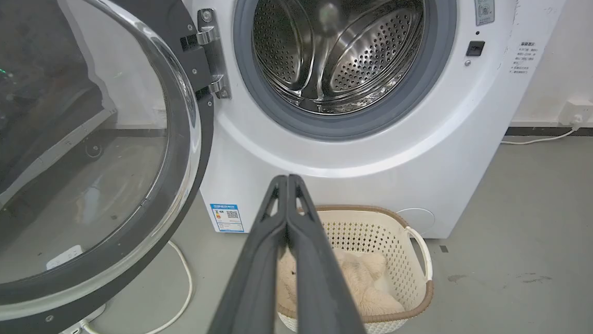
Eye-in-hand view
Query: What depth does the camera see pixel <439, 131> at?
Result: 18.2 inches
Query: Of pixel <370, 210> and pixel <55, 328>, which sits deeper in the scene?
Result: pixel <370, 210>
Query: From the camera, how far is pixel <43, 291>?
Result: 8.4 inches
Query: I want to know how far pixel <172, 207> is from pixel <417, 142>.
Result: 16.9 inches
Query: Depth order question: does pixel <172, 207> come after pixel <417, 142> going away from the camera?
Result: no
Query: I want to know how far pixel <55, 328> is from pixel <255, 77>.
Result: 17.2 inches
